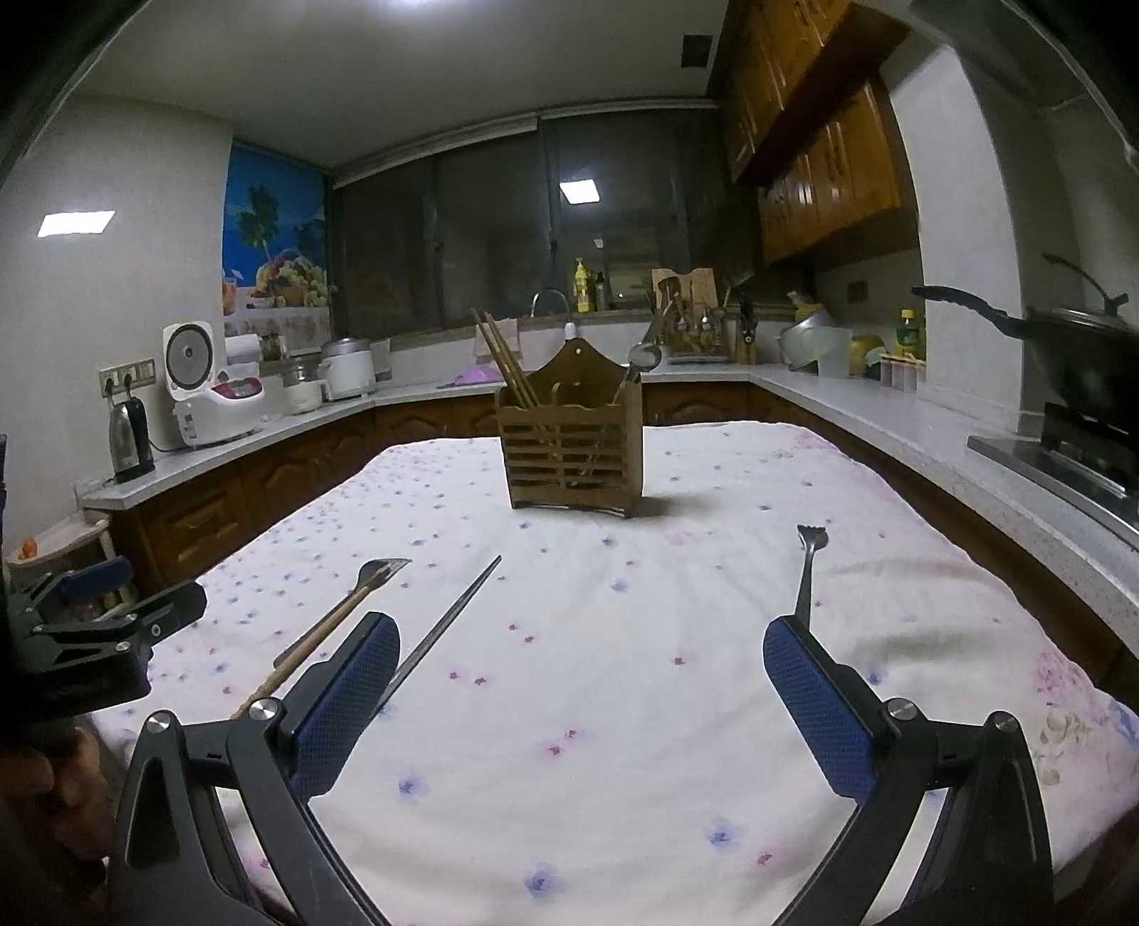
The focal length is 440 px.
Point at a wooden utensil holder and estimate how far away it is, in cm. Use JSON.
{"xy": [575, 451], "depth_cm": 45.2}
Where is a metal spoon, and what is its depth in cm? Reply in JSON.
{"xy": [812, 538], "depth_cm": 35.5}
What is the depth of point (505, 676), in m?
0.240
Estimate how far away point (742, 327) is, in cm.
162.3
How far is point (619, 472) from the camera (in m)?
0.448
